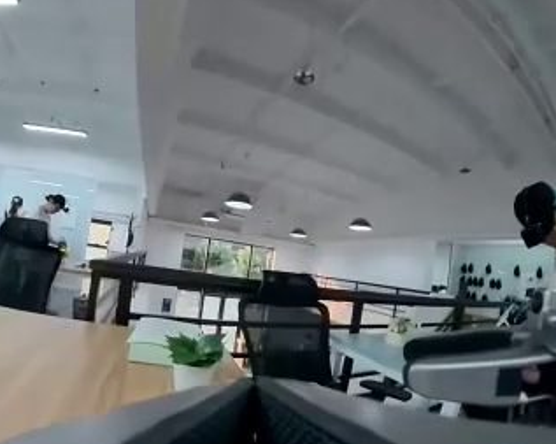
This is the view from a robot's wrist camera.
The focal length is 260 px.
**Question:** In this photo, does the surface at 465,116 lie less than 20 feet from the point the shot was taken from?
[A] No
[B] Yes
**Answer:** [B]

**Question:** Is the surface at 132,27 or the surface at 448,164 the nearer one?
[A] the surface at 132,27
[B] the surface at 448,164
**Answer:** [A]

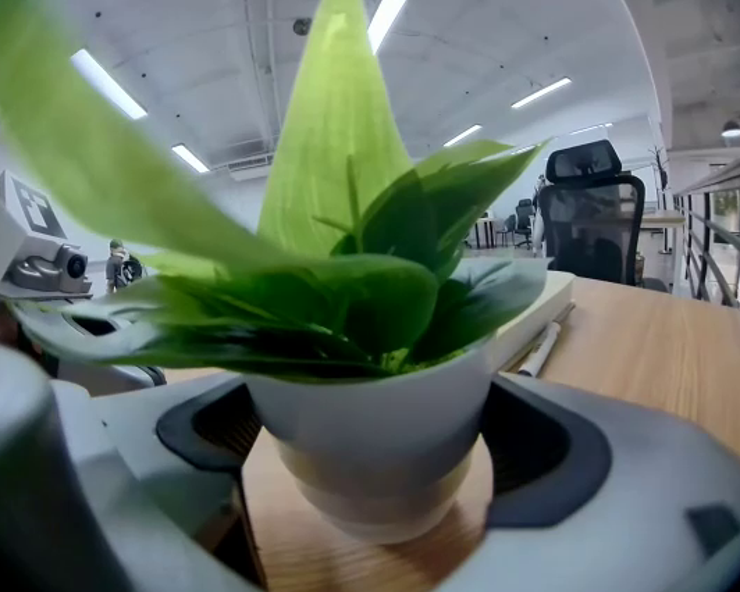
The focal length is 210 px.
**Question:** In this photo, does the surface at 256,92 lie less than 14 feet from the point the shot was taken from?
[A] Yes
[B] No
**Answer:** [A]

